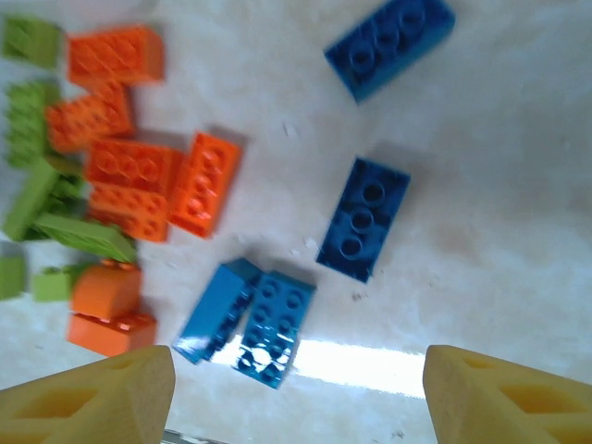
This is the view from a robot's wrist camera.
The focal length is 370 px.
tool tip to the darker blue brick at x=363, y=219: 12.1 centimetres
